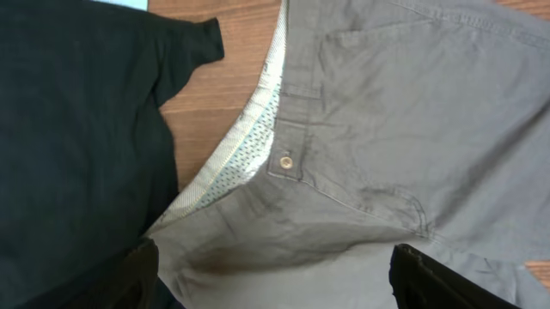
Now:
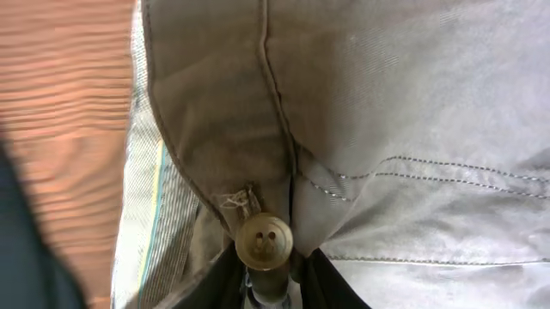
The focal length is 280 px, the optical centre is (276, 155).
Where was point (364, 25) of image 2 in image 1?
[341, 144]
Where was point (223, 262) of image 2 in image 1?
on the gripper
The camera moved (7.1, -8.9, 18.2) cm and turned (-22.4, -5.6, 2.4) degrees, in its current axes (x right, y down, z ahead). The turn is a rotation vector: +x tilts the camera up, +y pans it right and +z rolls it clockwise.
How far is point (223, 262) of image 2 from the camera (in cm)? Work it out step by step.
Match in image 1: it moves with the camera, so can't triangulate
Estimated depth ≈ 7.5 cm
